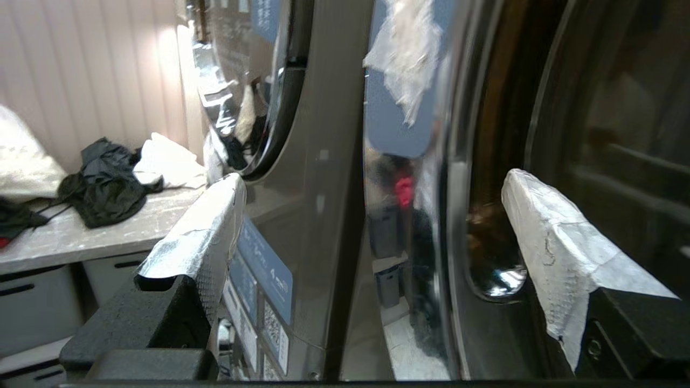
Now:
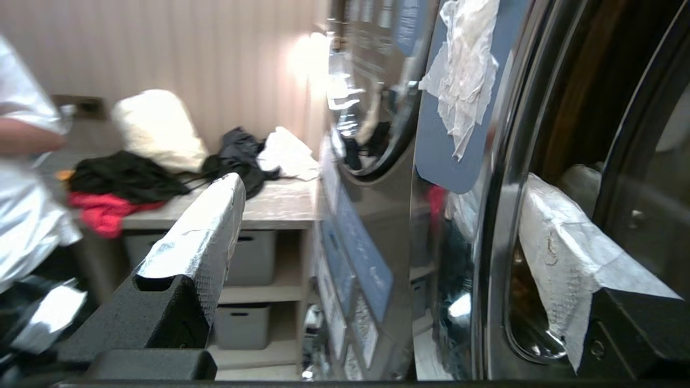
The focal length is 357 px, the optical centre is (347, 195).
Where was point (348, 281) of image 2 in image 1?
[251, 288]
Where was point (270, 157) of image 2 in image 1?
[148, 167]
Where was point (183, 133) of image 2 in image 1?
[25, 153]
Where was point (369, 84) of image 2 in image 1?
[240, 76]
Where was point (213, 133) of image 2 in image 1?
[69, 149]
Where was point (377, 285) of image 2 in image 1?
[280, 287]
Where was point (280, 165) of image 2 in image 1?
[162, 175]
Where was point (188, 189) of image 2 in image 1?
[46, 219]
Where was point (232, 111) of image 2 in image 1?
[91, 121]
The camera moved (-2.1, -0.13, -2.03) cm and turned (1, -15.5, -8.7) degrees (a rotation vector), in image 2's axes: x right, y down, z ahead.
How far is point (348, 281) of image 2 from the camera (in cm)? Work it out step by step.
In image 1: (251, 288)
Lens distortion: small
Without the rotation = (251, 288) rotated by (-1, 15.5, 8.7) degrees = (336, 283)
Shift in x = 336 − 348 = -12 px
Pixels from centre = 336 − 347 = -11 px
Depth = (focal length × move right − pixels from centre × move ahead) / shift = (357 × (-2.1) − (-11) × (-2.03)) / (-12) = (-749.7 − 22.33) / (-12) = -772.03 / (-12) = 64.3 cm
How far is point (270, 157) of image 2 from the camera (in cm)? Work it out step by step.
In image 1: (148, 167)
Lens distortion: small
Without the rotation = (148, 167) rotated by (-1, 15.5, 8.7) degrees = (265, 156)
Shift in x = 265 − 270 = -5 px, too small to triangulate
Depth ≈ 143.9 cm
